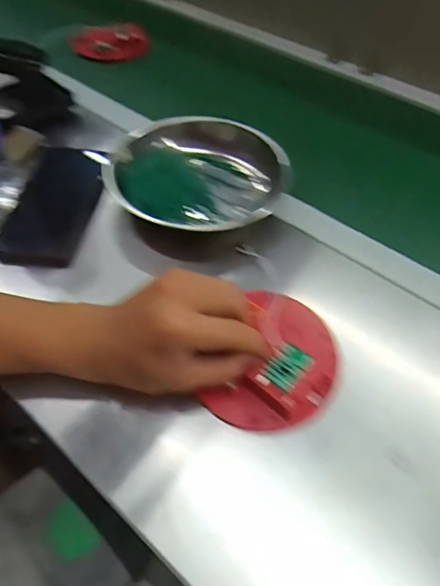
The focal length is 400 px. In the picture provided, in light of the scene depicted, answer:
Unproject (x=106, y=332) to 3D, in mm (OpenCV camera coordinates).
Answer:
(-80, 28, 284)

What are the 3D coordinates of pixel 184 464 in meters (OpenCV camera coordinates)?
(-0.115, 0.555, 1.306)

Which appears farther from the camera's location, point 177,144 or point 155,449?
point 155,449

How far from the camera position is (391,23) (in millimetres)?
636

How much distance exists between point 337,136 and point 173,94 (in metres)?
0.367

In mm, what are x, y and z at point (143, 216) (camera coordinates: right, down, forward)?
(-72, -71, 379)

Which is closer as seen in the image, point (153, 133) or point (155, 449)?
point (153, 133)

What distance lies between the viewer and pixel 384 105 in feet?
2.489

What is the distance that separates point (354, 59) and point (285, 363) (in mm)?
552

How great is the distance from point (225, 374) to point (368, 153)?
2.407 ft

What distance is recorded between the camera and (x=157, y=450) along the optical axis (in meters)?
1.342

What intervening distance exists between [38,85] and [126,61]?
20.2 cm

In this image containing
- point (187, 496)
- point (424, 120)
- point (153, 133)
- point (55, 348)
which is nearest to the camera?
point (55, 348)

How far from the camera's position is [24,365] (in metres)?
0.304

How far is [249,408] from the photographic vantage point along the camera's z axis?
29.6 cm

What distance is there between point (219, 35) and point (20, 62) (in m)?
0.432

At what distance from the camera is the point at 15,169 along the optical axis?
0.470 m

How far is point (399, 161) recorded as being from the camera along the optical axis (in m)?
0.873

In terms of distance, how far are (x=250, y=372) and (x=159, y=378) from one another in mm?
66

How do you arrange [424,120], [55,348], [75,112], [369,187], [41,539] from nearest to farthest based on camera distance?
1. [55,348]
2. [41,539]
3. [75,112]
4. [424,120]
5. [369,187]

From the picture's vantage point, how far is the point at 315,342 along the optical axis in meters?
0.331

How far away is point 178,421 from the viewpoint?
4.236 ft

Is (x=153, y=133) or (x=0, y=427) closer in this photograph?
(x=153, y=133)
